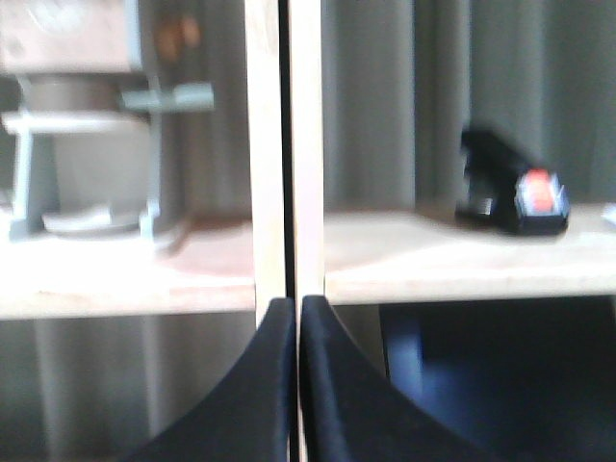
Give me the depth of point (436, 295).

0.299m

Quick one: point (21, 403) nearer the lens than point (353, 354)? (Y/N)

N

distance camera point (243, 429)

0.066m

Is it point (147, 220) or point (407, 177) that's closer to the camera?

point (147, 220)

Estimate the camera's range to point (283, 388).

0.079m

